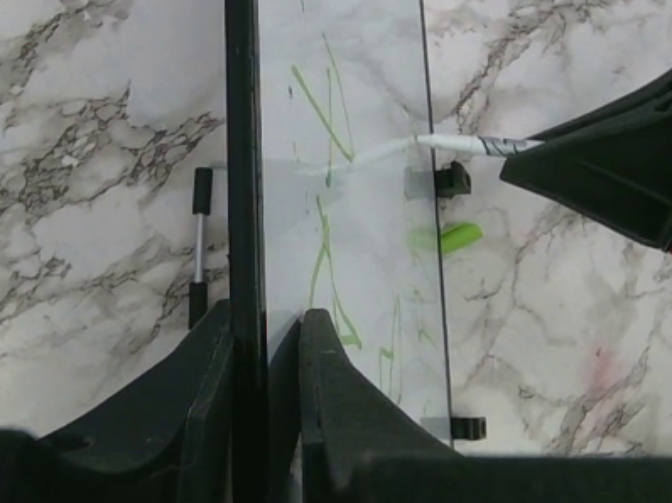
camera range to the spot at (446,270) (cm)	43
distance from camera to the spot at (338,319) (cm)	18
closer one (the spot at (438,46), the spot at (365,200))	spot at (365,200)
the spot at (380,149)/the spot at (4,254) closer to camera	spot at (380,149)
